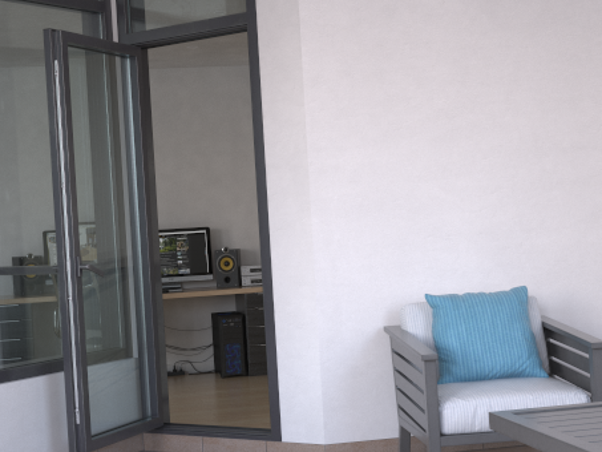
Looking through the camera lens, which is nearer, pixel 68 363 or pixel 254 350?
pixel 68 363

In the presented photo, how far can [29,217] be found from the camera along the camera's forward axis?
5.76 metres

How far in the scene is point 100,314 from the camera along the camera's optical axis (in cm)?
579

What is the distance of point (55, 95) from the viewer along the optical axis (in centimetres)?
553

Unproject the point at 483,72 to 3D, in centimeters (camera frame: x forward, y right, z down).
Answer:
(585, 90, -76)

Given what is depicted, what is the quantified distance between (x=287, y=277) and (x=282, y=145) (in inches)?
25.3

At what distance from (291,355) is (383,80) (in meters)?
1.41

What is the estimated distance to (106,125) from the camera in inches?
234

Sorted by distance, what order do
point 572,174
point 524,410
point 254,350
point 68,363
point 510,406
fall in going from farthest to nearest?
point 254,350, point 572,174, point 68,363, point 510,406, point 524,410

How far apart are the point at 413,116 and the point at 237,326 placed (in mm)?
4488

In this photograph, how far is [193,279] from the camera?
1020 centimetres

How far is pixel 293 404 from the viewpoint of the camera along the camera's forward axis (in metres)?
5.76

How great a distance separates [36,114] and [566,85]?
2651 mm

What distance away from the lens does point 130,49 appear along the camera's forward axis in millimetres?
6103

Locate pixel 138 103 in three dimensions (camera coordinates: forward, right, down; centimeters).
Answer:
(616, -85, -64)

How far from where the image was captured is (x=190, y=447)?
6.11 metres

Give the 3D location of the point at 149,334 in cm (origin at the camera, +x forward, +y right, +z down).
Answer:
(617, -80, 57)

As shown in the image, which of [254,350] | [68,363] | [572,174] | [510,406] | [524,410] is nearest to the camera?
[524,410]

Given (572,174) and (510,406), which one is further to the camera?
(572,174)

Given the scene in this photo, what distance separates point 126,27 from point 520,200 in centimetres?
225

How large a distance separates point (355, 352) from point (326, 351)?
145 mm

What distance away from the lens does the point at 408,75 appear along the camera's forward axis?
5770mm

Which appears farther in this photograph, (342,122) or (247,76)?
(247,76)
